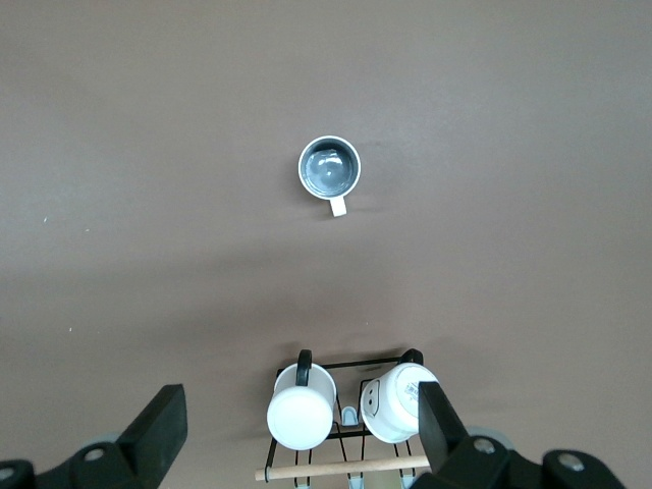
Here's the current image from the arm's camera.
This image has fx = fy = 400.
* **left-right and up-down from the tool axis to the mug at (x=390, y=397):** 3.7 inches to the right, then 6.9 inches down
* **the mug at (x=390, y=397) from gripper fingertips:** 15.1 inches
